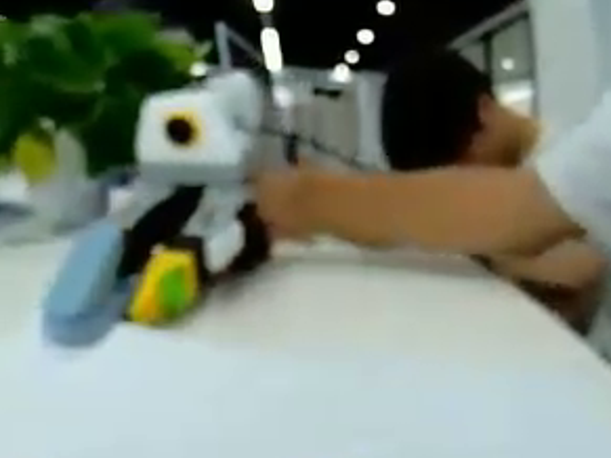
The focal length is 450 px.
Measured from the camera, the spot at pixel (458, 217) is 370 mm away.
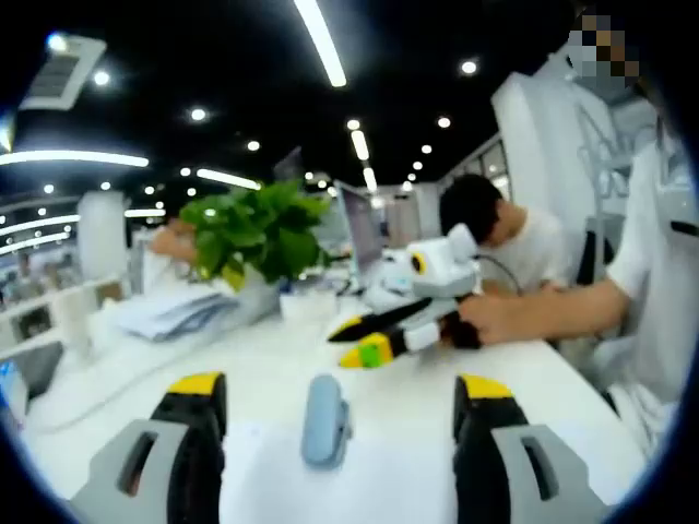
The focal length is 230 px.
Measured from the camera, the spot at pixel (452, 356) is 240 mm away.
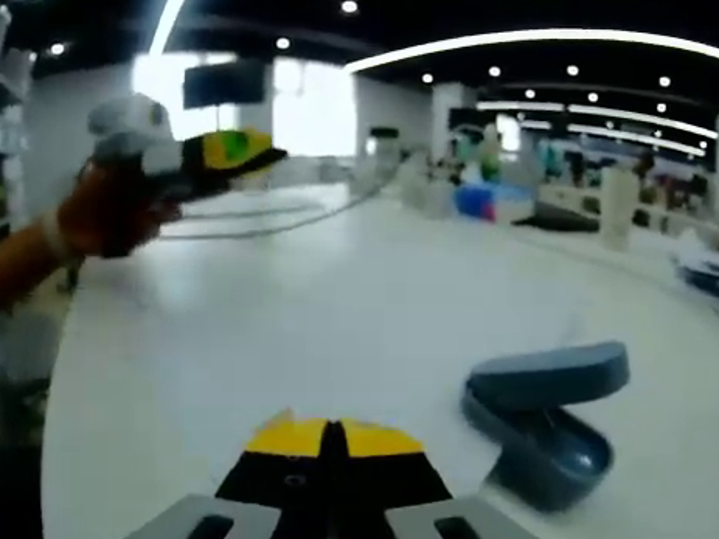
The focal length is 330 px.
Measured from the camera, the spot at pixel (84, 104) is 2684 mm away.
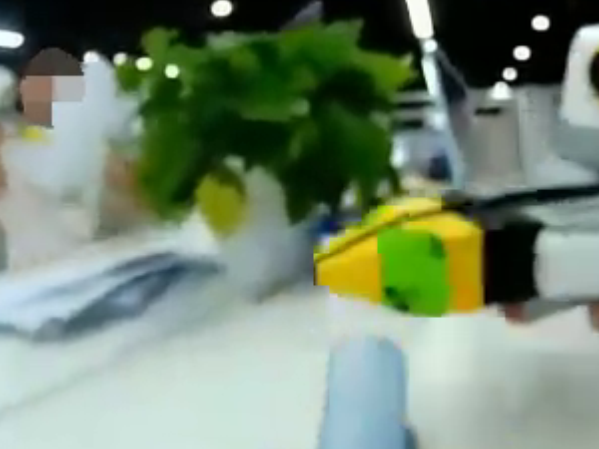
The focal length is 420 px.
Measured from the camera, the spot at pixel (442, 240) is 106 mm away.
